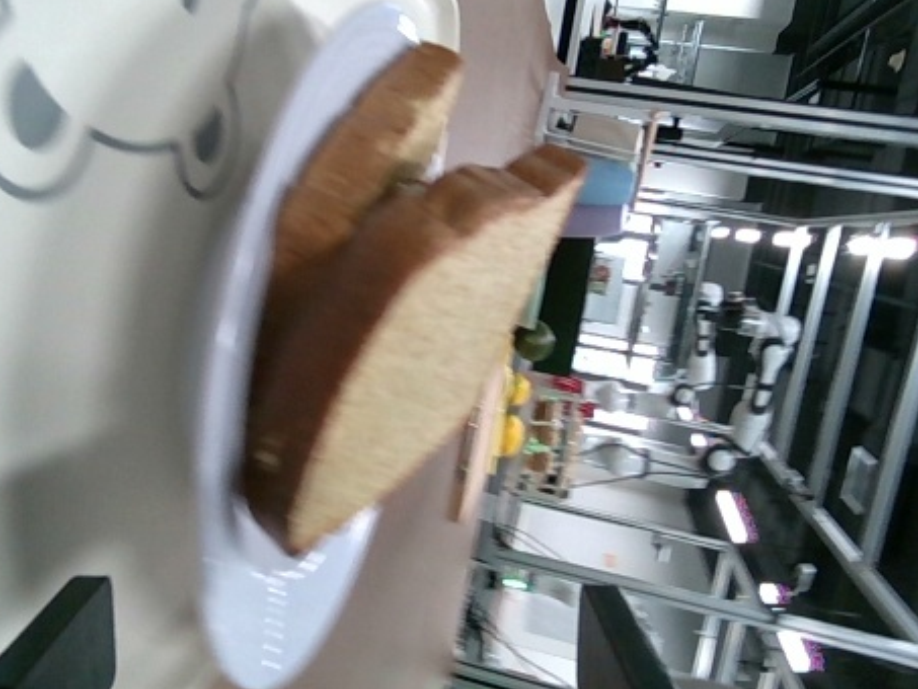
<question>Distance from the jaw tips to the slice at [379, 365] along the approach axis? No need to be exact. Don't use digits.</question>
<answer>Twenty-nine millimetres</answer>
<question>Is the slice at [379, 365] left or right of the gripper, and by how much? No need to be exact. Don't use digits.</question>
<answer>Right six millimetres</answer>
